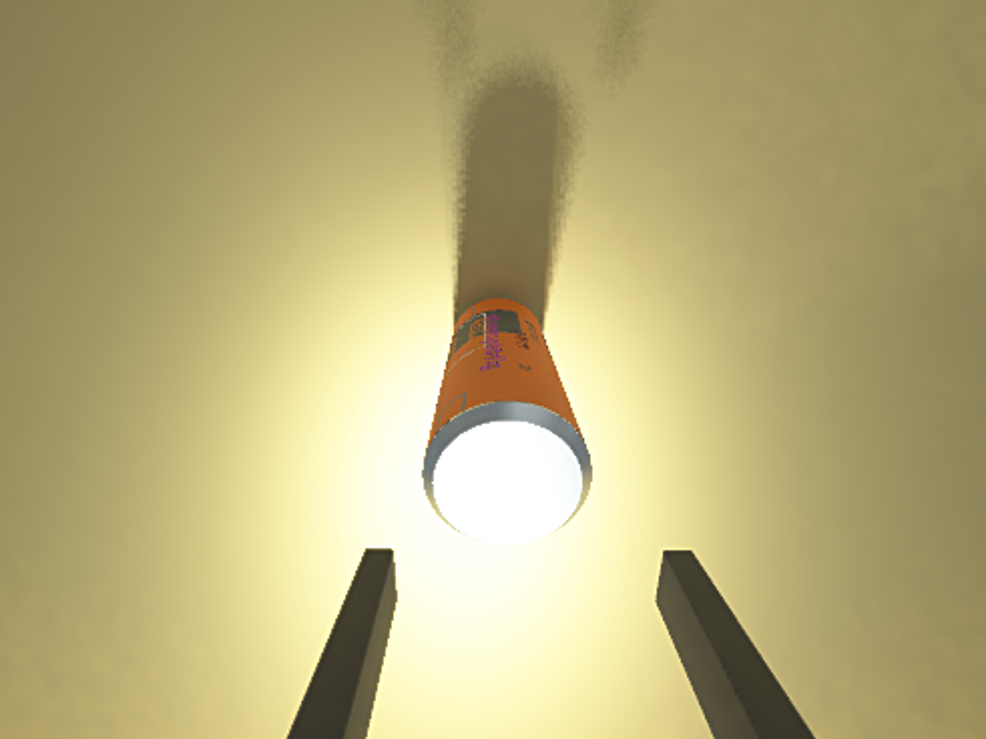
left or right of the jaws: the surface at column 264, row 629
left
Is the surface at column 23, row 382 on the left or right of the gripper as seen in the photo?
left
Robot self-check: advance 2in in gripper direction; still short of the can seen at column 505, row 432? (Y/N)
N
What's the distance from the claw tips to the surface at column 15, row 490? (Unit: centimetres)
38.8cm
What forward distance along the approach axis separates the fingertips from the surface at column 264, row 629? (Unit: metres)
0.175m
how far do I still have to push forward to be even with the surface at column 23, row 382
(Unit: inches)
6.6in
